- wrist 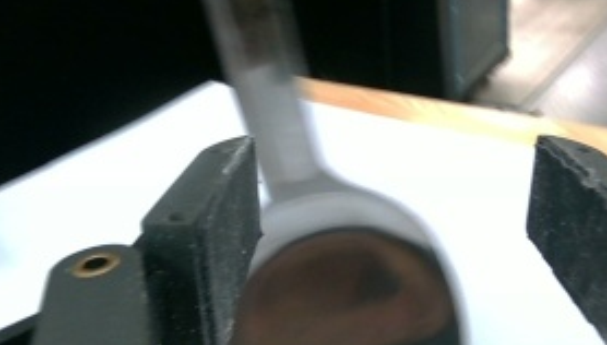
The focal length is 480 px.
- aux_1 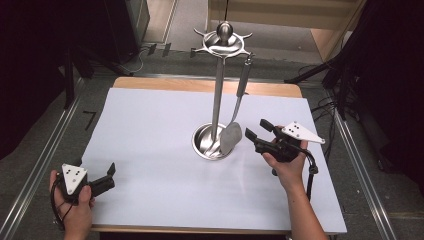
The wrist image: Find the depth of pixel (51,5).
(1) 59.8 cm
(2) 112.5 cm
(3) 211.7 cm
2
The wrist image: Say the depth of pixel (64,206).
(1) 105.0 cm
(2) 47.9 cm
2
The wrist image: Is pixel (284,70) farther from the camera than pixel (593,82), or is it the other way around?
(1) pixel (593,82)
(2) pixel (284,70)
1
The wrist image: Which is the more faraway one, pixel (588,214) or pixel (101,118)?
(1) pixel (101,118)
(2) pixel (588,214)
1
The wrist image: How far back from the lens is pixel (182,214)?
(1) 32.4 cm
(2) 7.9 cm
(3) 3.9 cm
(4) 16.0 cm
2
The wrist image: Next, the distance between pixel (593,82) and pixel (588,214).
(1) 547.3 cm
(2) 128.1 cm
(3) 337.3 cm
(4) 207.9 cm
4
